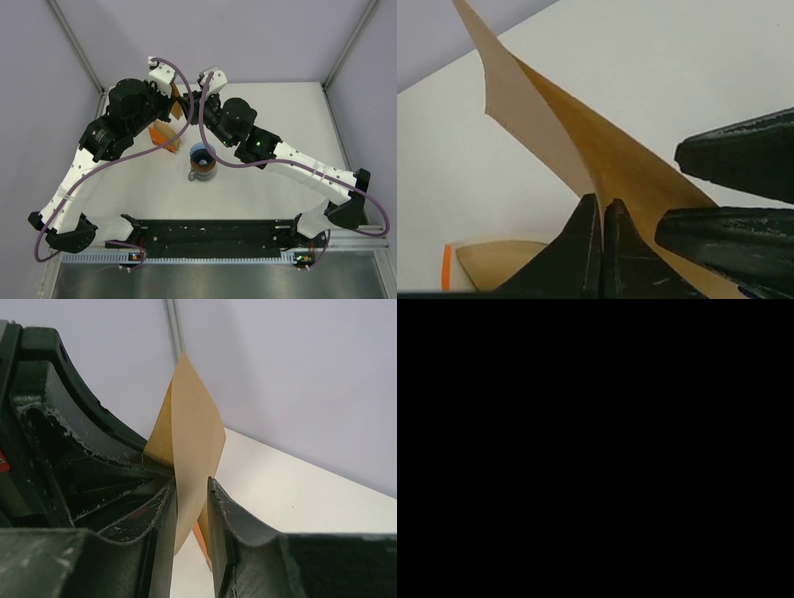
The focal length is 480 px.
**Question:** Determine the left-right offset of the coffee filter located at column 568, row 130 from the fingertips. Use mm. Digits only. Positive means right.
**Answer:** -10

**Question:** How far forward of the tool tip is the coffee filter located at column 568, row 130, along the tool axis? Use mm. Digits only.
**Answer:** 11

